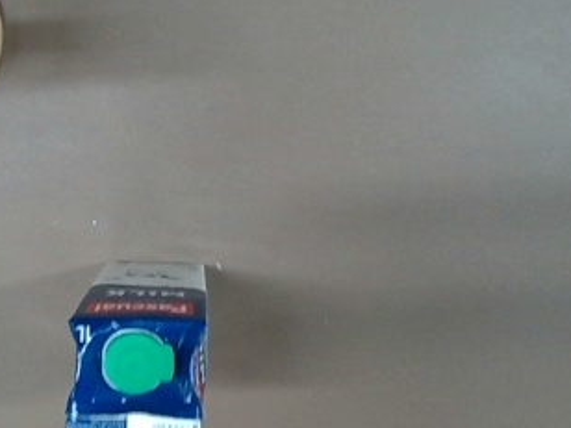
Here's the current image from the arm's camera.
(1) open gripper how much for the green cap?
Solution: 3.6 cm
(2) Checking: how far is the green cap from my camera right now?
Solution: 36.6 cm
